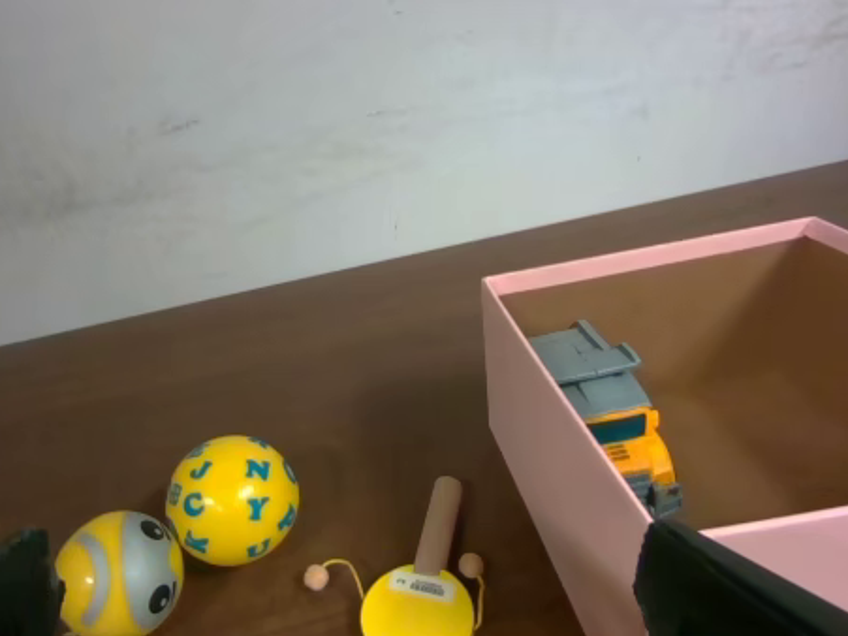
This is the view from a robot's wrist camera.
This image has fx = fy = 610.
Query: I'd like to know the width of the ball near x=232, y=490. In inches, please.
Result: 2.4
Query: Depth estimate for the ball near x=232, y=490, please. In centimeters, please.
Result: 28.1
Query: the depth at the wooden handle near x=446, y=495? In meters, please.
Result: 0.314
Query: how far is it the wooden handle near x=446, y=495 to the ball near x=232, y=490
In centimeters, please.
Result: 10.9
